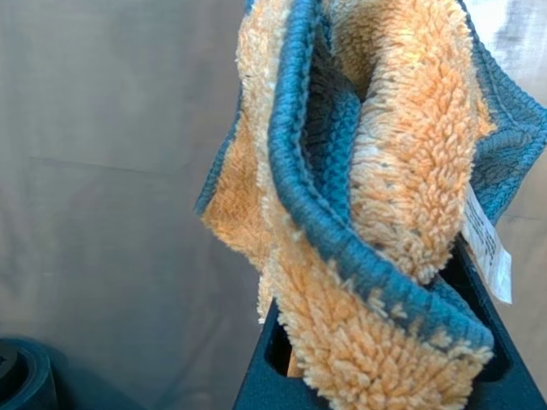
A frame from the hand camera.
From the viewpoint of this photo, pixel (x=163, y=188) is 457mm away.
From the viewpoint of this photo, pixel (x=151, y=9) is 410mm away.
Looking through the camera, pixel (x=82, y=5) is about 418mm away.
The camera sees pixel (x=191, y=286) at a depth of 483mm.
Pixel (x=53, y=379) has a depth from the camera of 498mm.
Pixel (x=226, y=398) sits 518mm from the camera.
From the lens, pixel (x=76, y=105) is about 445mm away.
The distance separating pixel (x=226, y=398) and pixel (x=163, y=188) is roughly 219mm.
